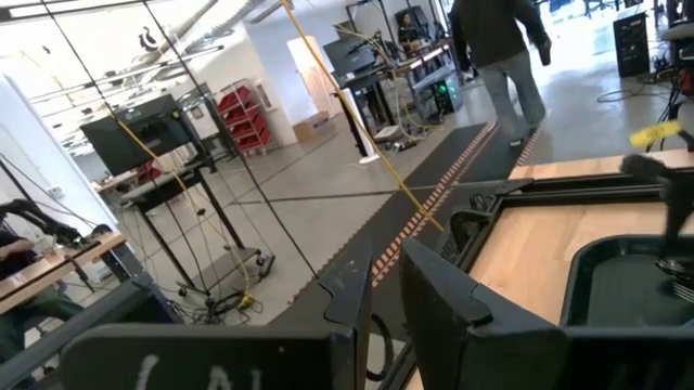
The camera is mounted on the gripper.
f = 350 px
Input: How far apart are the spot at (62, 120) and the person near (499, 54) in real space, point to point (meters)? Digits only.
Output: 4.28
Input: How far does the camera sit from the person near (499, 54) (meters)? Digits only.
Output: 2.50
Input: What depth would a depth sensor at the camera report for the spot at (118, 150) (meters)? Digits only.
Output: 2.12
